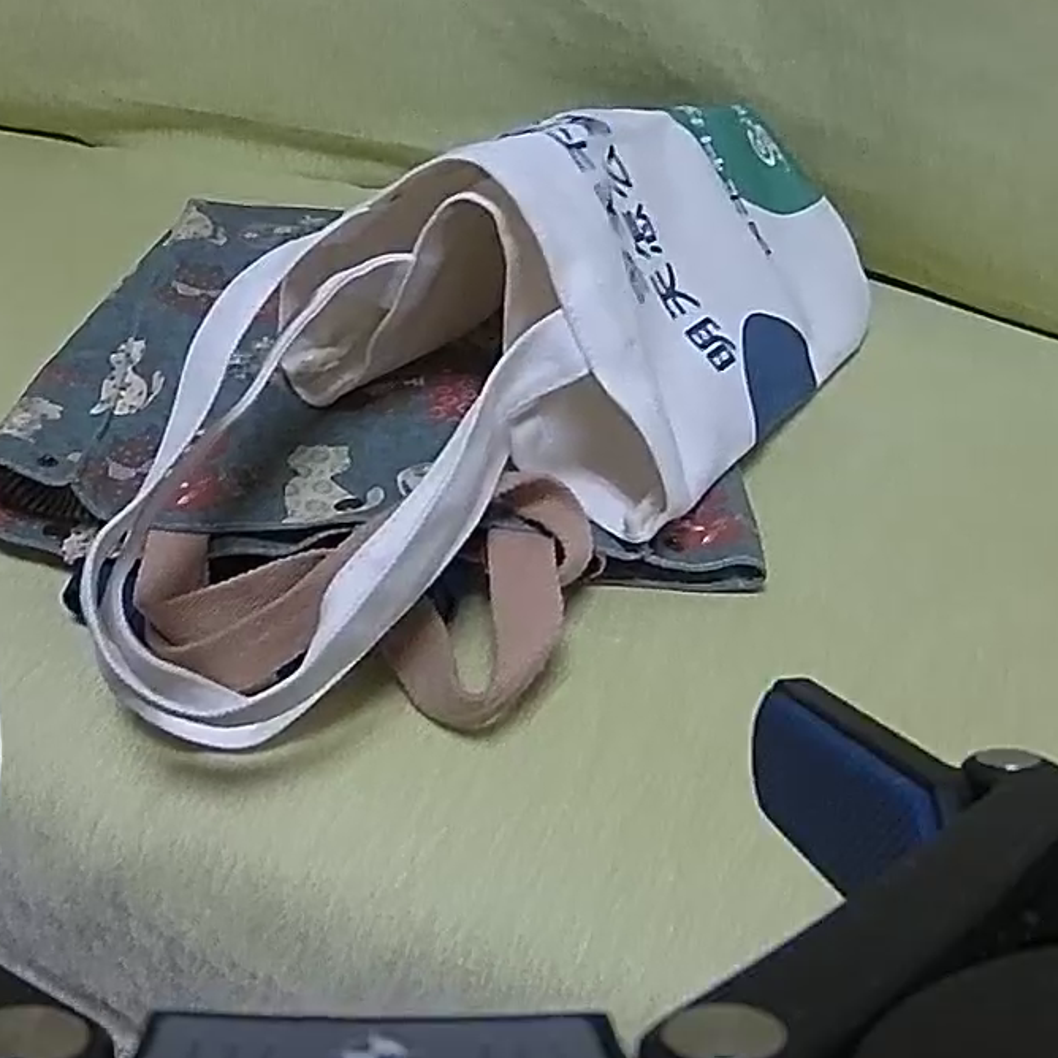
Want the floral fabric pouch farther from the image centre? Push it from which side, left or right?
Right
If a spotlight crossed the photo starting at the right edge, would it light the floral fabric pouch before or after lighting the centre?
After
